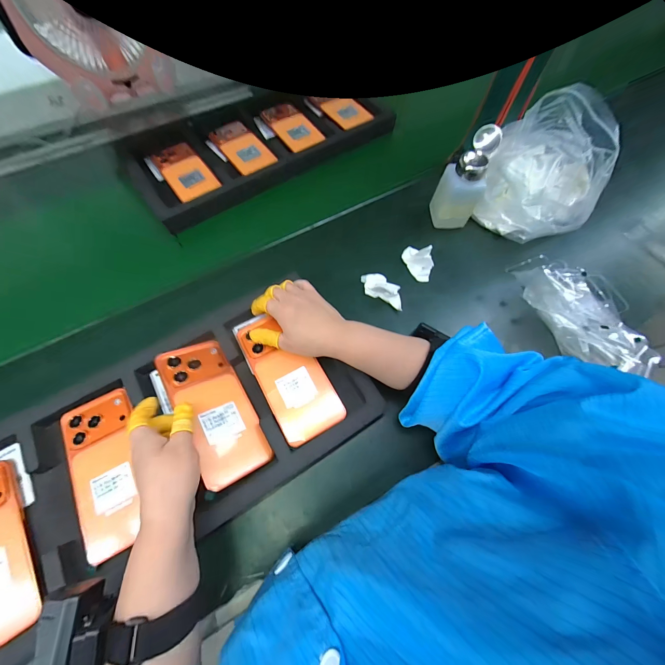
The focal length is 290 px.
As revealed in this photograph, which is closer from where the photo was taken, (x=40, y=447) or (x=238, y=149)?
(x=40, y=447)

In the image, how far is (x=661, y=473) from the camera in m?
0.150

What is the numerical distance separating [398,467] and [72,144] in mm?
842

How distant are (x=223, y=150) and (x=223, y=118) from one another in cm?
8.7

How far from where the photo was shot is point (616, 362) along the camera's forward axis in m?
0.383

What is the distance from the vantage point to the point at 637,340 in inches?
15.14

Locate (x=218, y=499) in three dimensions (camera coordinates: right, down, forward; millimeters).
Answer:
(-111, 163, 282)

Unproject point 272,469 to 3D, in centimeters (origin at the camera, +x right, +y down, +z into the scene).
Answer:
(-6.5, 14.6, 30.8)

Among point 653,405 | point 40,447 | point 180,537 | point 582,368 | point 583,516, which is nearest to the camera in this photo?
point 583,516

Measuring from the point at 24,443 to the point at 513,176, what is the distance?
0.697m

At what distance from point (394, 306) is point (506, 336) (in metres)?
0.189

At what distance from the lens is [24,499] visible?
0.308m

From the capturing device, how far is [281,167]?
19.91 inches

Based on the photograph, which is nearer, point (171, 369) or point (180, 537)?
point (180, 537)

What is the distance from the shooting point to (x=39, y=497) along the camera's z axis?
315mm

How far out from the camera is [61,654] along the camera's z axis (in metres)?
0.195

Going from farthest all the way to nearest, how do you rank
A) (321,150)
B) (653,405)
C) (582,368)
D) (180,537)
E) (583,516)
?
(321,150) → (180,537) → (582,368) → (653,405) → (583,516)

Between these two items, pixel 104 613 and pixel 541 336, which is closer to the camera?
pixel 104 613

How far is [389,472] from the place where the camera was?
14.13 inches

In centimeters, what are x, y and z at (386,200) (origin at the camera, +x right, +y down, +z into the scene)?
(9.2, -22.5, 49.0)

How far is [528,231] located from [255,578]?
56.3cm

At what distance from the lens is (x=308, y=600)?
0.206 metres

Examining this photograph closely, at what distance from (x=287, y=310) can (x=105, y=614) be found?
286 millimetres
